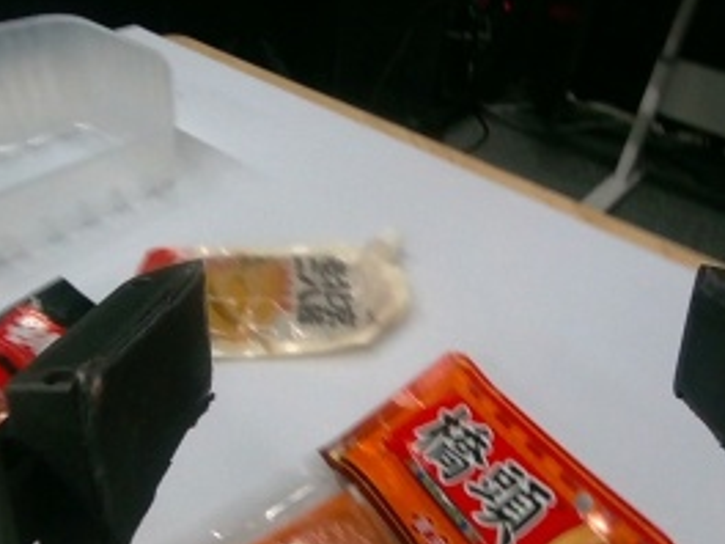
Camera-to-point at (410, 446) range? approximately 28.1 cm
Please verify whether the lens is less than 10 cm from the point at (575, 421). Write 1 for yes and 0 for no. 0
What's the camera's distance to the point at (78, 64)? approximately 48.1 cm
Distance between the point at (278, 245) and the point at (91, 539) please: approximately 34.6 cm
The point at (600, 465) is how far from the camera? approximately 29.3 cm
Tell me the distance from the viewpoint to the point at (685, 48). approximately 155.4 cm
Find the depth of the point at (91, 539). approximately 6.7 cm
